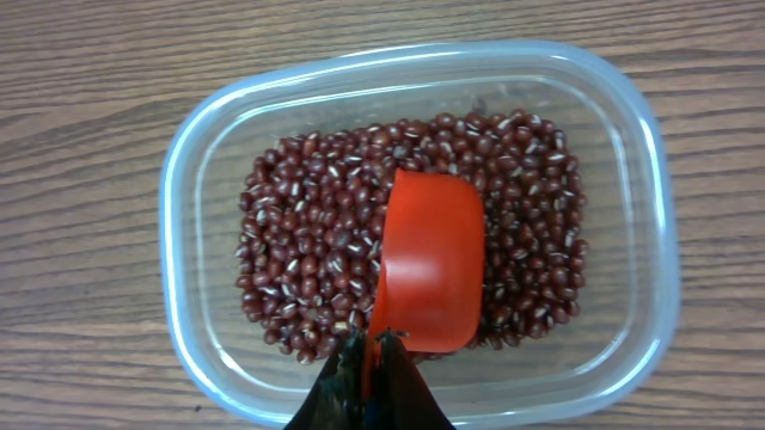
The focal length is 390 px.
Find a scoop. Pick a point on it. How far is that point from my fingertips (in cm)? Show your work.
Where the fingertips would meet: pixel (378, 355), depth ~ 9.5 cm
Scoop: pixel (432, 262), depth ~ 10.8 cm
Forward = object depth - fingertip depth = 10.8 - 9.5 = 1.3 cm
Right of the fingertips ~ 1.5 cm
Down from the fingertips ~ -2.1 cm
Distance = sqrt(forward**2 + right**2 + down**2) = sqrt(1.3**2 + 1.5**2 + (-2.1)**2) = 2.9 cm
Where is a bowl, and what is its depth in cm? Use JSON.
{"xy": [556, 378], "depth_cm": 18.1}
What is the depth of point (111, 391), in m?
0.206
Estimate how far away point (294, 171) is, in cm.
14.7
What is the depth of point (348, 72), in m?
0.125
